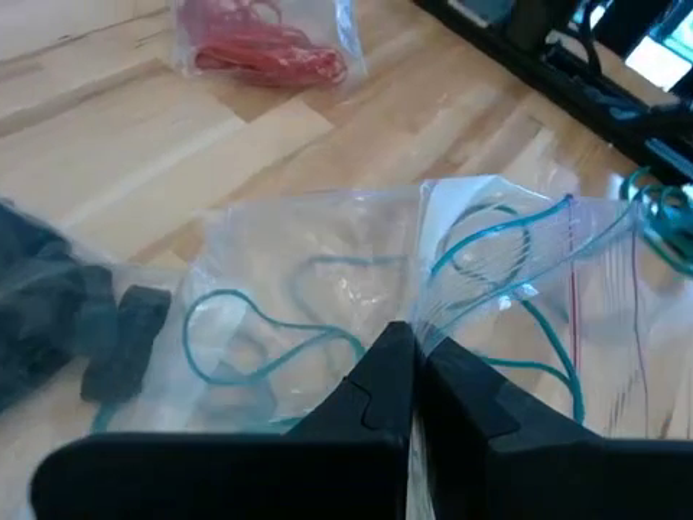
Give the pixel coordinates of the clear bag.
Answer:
(322,291)

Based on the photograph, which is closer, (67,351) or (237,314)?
(67,351)

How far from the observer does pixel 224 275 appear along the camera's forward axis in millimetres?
261

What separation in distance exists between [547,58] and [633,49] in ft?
1.149

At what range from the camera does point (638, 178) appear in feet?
1.442

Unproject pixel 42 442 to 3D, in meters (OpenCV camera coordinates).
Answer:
(-0.130, 0.078, 0.200)

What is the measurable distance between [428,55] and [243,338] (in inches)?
13.48

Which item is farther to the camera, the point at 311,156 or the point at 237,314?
the point at 311,156

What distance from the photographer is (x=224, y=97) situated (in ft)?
1.127

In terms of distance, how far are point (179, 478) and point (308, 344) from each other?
21.8 cm

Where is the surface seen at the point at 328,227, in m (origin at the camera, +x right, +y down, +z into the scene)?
(-0.011, -0.020, 0.294)

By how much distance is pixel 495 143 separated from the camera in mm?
406

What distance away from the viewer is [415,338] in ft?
0.306

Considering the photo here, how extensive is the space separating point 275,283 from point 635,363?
0.832 ft

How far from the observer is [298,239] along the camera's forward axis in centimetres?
28.5

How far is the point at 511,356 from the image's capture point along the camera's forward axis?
291 mm

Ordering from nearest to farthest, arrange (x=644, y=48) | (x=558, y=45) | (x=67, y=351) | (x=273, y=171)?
(x=67, y=351), (x=273, y=171), (x=558, y=45), (x=644, y=48)

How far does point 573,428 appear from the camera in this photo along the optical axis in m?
0.059
